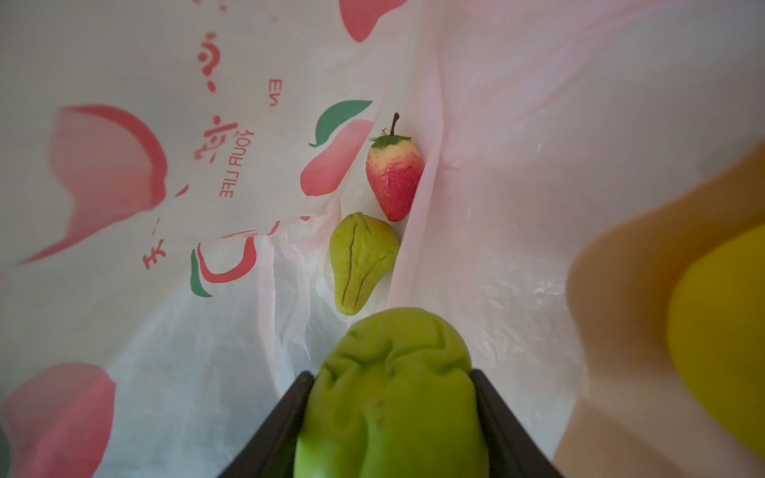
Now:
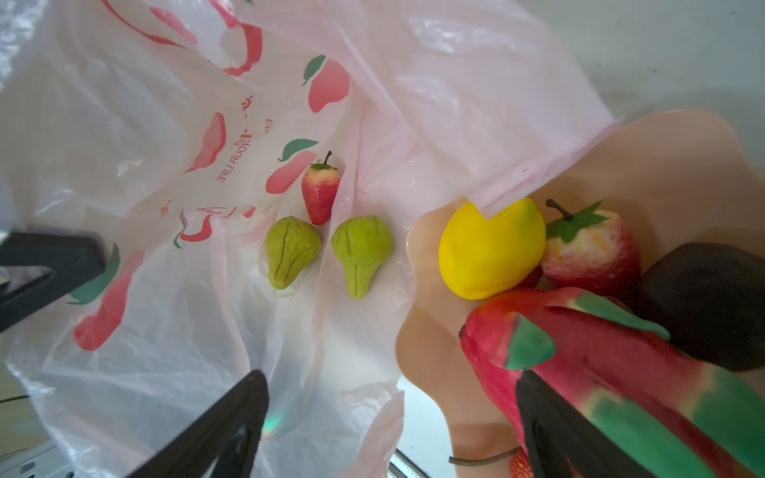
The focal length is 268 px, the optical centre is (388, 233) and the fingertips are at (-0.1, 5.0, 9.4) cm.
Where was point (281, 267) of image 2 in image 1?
[350, 287]
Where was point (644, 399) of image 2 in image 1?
out of view
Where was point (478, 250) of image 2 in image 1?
out of view
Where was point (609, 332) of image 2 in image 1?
out of view
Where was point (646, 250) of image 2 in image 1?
out of view
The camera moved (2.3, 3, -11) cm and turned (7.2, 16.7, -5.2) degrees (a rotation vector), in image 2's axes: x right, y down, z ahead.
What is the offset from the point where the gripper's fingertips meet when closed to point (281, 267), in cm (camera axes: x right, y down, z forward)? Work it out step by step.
Match in image 1: (350, 287)
Lens distortion: small
With the camera's turn undone = (350, 287) rotated by (-7.2, -16.7, 5.2) degrees = (254, 322)
Shift in y = 322 - 267 = 55 px
Pixels from centre = 322 - 233 = 89 px
Depth = (focal length * move down - pixels from centre * move ahead) / shift = (268 * 3 - 89 * (-11)) / 55 = (804 - (-979)) / 55 = 1783 / 55 = 32.4 cm
Right of the camera ~ -12.9 cm
Down from the camera ~ 3.8 cm
Offset = (right, down, depth) - fingertips = (-12.9, 3.8, 32.4) - (-0.1, 5.0, 9.4) = (-12.8, -1.2, 23.0) cm
If I closed now, would that point be between the fingertips? no
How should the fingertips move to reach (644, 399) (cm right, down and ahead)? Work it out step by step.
Match in image 1: out of view, so can't triangulate
Estimated depth ~ 12.0 cm
Right of the camera ~ 11.5 cm
Down from the camera ~ 7.0 cm
Offset = (right, down, depth) - fingertips = (11.5, 7.0, 12.0) - (-0.1, 5.0, 9.4) = (11.6, 2.0, 2.6) cm
If I closed now, would that point be between the fingertips? no
